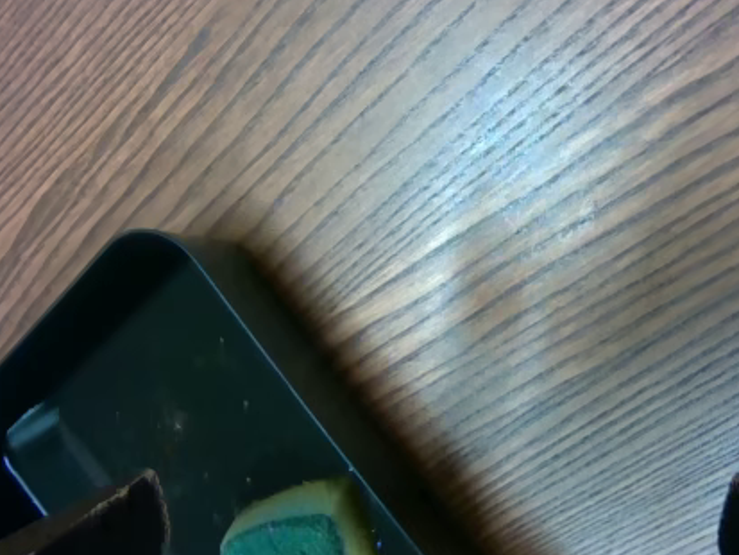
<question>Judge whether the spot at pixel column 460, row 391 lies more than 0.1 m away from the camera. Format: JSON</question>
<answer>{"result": true}</answer>
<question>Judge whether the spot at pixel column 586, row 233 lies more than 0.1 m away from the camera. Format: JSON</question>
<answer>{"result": true}</answer>
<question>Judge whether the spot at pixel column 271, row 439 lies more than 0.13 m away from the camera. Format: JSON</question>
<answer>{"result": true}</answer>
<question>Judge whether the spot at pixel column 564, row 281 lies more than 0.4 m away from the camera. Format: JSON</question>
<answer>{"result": false}</answer>
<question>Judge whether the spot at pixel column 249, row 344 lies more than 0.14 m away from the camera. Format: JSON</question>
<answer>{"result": true}</answer>
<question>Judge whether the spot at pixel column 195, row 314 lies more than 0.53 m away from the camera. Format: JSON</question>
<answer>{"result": false}</answer>
